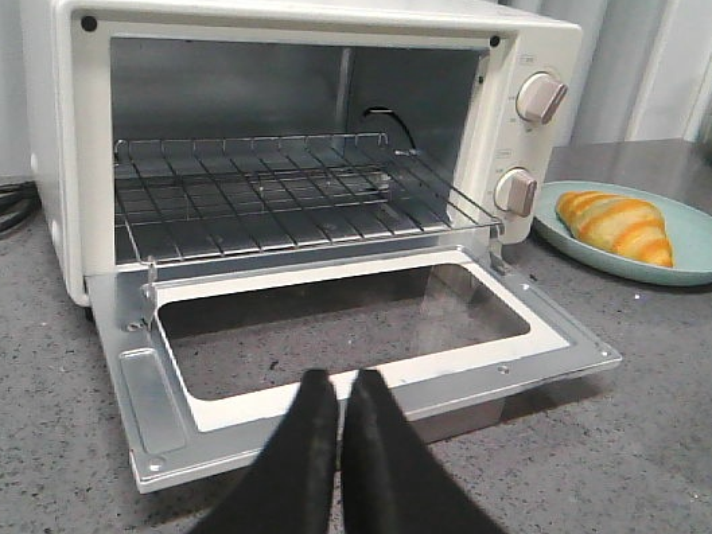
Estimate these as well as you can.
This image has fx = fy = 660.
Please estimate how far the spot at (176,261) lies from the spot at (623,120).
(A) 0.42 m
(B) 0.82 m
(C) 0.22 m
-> B
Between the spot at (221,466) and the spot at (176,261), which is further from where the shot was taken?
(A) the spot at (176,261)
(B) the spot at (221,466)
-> A
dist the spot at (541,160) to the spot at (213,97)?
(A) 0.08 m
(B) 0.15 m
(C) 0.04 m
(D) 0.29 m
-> D
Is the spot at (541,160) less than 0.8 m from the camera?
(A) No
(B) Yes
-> B
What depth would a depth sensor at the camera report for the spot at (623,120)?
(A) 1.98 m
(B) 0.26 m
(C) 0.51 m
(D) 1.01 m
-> D
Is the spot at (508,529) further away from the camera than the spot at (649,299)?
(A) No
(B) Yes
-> A
